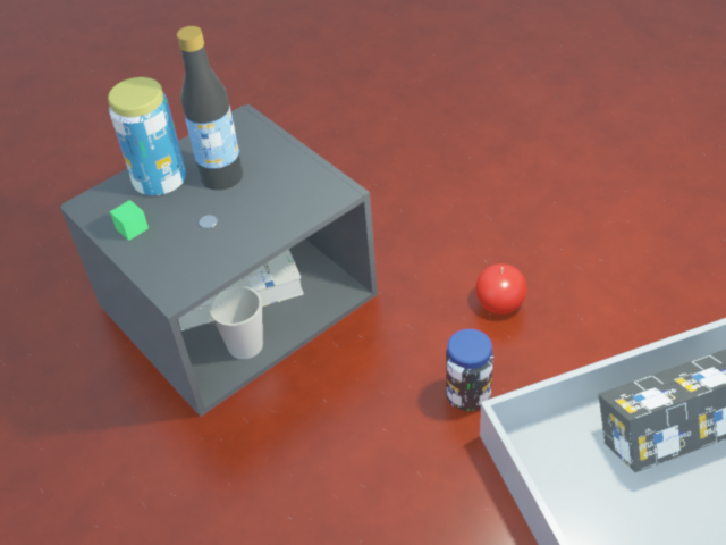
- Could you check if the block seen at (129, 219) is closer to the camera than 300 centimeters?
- Yes
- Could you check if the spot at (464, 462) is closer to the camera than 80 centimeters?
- No
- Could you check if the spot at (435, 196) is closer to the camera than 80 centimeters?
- No
